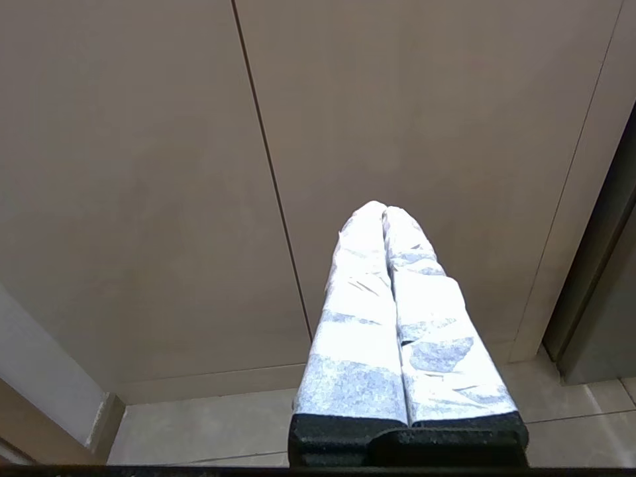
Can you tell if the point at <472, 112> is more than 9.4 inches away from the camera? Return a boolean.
true

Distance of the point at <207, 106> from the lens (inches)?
22.7 inches

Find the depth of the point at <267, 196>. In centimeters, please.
67.5 centimeters

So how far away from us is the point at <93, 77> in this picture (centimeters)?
54.9 centimeters

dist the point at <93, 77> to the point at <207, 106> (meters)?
0.138 meters

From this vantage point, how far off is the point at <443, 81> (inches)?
21.9 inches

